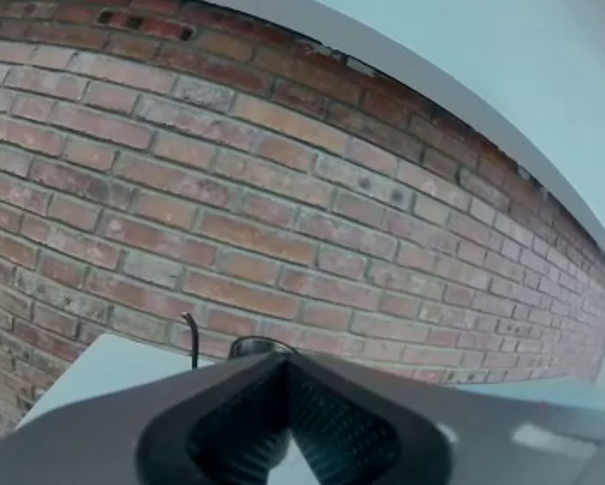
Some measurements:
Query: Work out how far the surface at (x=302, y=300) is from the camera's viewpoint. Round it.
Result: About 52 cm
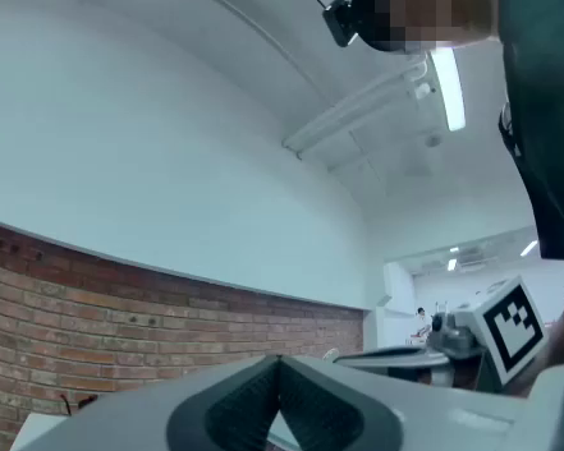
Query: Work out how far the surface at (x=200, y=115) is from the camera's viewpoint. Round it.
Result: About 109 cm
